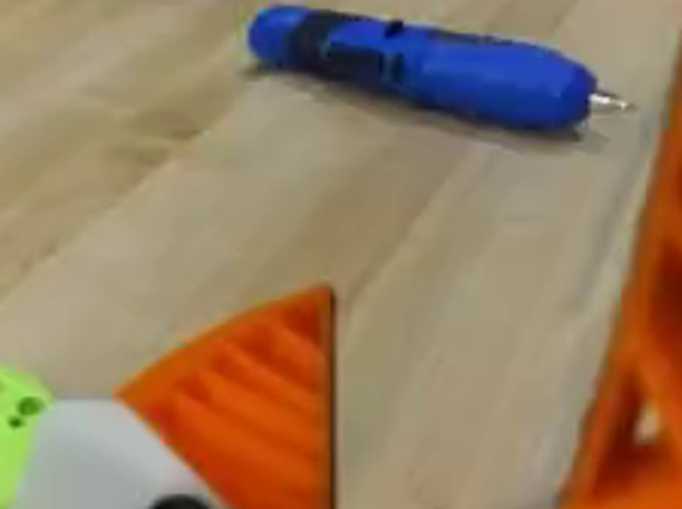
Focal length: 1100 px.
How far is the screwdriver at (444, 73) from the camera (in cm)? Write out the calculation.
Real span ≈ 22.5 cm
Edges: (245, 39), (625, 104)
Span in pixels = √((625 - 245)² + (104 - 39)²) = 386 px
Distance = focal length · real span / span in pixels = 1100 · 22.5 / 386 = 64.1 cm
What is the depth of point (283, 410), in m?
0.139
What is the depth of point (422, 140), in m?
0.601
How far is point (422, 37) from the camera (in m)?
0.617
